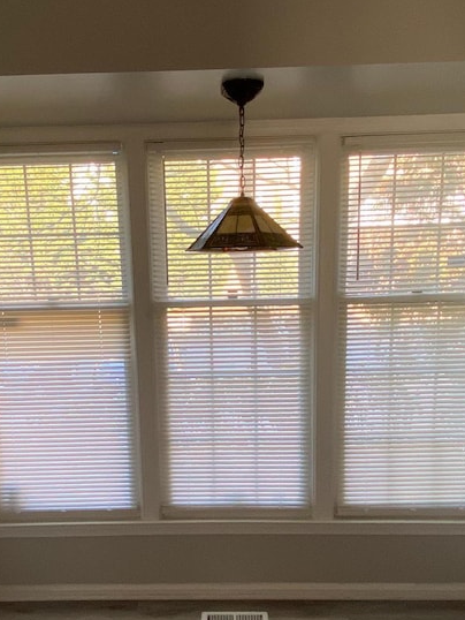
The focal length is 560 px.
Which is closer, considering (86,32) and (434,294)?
(86,32)

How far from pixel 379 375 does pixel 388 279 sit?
43 cm

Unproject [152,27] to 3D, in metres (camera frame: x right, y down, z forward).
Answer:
(-0.25, -0.85, 1.80)

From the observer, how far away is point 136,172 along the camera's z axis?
98.6 inches

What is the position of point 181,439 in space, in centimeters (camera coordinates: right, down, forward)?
(-24, 62, 260)

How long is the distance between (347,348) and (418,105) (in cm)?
103

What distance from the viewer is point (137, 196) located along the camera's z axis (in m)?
2.51

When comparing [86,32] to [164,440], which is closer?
[86,32]

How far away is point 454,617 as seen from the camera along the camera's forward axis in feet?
8.13

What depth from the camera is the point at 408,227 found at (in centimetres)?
255

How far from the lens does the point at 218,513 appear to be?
8.59 feet

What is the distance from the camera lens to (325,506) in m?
2.61

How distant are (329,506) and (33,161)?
207 cm

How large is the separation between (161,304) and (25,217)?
0.72 metres

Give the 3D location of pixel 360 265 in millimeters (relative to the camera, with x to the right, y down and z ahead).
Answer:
(567, -188, 2566)

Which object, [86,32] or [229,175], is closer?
[86,32]

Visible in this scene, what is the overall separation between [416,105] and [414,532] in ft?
6.14

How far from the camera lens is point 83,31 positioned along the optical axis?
1796mm

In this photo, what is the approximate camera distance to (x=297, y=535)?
2.61 metres

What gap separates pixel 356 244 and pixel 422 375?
2.18 ft

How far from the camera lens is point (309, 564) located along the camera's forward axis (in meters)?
2.62
